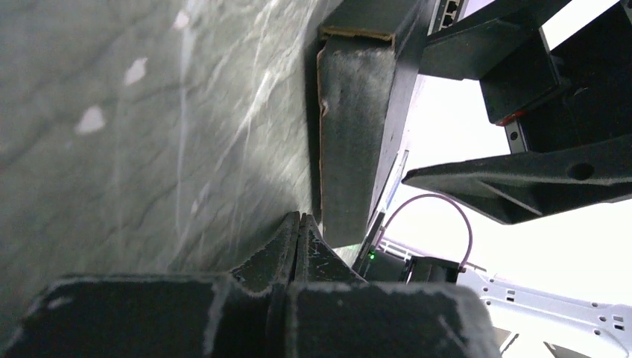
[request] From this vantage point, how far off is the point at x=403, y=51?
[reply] Approx. 0.117m
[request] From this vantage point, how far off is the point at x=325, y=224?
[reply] Approx. 0.179m
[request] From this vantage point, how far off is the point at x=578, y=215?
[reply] Approx. 0.610m
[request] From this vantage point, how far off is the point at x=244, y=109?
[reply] Approx. 0.086m
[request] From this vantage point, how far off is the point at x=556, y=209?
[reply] Approx. 0.174m
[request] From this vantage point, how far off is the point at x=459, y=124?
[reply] Approx. 0.614m
